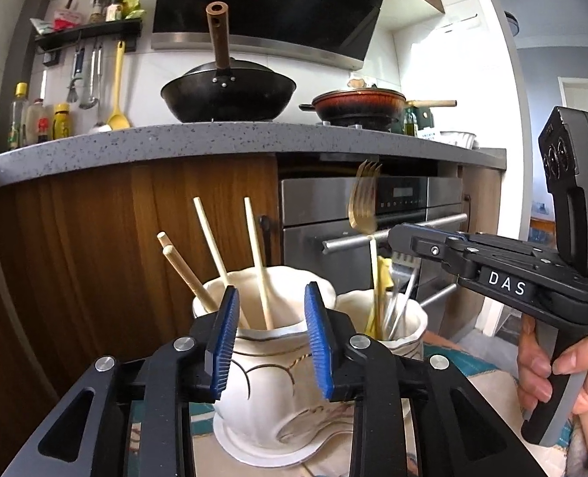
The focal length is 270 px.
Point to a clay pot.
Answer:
(360, 107)

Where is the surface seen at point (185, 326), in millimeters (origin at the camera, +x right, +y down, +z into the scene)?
(-167, 139, 378)

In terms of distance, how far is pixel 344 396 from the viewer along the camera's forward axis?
2.57 inches

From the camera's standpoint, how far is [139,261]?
32.6 centimetres

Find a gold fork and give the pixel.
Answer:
[364,200]

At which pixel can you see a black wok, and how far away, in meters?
(230, 91), 0.498 meters

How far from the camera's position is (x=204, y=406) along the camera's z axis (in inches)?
8.57

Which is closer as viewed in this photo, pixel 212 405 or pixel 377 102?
pixel 212 405

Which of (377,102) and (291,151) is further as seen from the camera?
(377,102)

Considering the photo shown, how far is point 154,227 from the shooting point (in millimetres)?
327

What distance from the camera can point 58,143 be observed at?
8.48 inches

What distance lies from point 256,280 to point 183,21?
918 mm

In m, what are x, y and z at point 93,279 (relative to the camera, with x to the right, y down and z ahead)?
(-0.279, 0.061, 0.296)

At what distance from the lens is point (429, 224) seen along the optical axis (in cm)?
55.0

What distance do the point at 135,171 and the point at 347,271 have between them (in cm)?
40.6

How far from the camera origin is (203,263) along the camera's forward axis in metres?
0.373

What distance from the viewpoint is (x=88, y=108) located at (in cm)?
58.8

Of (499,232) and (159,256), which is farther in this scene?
(499,232)

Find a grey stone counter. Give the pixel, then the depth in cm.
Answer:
(195, 135), 30.1 cm

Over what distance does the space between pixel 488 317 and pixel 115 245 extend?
4.587ft

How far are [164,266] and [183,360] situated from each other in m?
0.311
